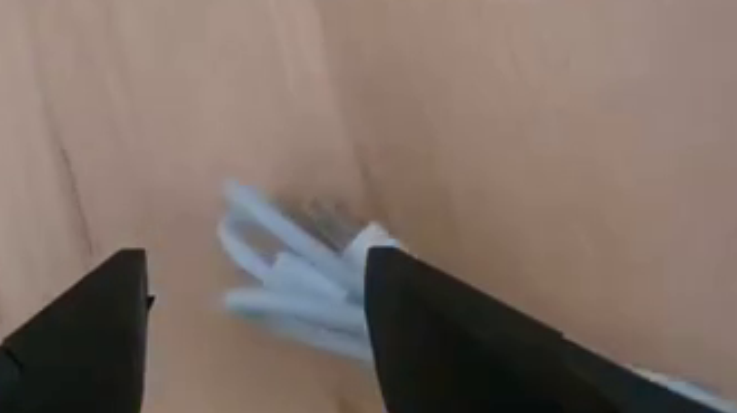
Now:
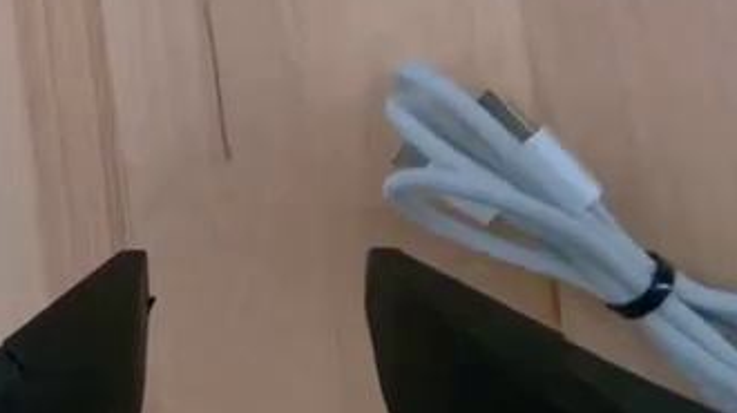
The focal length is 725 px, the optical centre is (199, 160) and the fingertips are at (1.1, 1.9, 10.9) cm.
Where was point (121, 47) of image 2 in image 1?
out of view
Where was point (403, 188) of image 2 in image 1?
[243, 301]
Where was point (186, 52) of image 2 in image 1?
[46, 190]
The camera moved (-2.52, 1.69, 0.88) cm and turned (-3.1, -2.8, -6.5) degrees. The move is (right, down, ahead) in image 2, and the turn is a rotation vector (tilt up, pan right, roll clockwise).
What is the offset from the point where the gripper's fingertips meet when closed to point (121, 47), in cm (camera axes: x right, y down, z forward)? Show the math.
Match in image 1: out of view, so can't triangulate
Depth by eye ≈ 16.9 cm
Right of the camera = (x - centre x) × depth / focal length = (121 - 199) × 16.9 / 725 = -1.8 cm
Down from the camera = (y - centre y) × depth / focal length = (47 - 160) × 16.9 / 725 = -2.6 cm
Offset = (right, down, depth) - fingertips = (-1.8, -2.6, 16.9) - (1.1, 1.9, 10.9) = (-2.9, -4.5, 6.0) cm
Between the fingers? no
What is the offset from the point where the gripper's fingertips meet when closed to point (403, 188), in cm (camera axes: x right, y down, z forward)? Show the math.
Match in image 1: (243, 301)
Lens distortion: small
Corrected for the turn = (243, 301) rotated by (3.1, 2.8, 6.5) degrees = (264, 267)
Disparity in x = 264 - 403 = -139 px
Pixels from centre = 264 - 199 = 65 px
Depth = (focal length × move right - pixels from centre × move ahead) / disparity = (725 × (-2.52) - 65 × 0.88) / (-139) = (-1827 - 57.2) / (-139) = -1884.2 / (-139) = 13.6 cm
Right of the camera = (x - centre x) × depth / focal length = (403 - 199) × 13.6 / 725 = 3.8 cm
Down from the camera = (y - centre y) × depth / focal length = (188 - 160) × 13.6 / 725 = 0.5 cm
Offset = (right, down, depth) - fingertips = (3.8, 0.5, 13.6) - (1.1, 1.9, 10.9) = (2.7, -1.4, 2.7) cm
Between the fingers? no
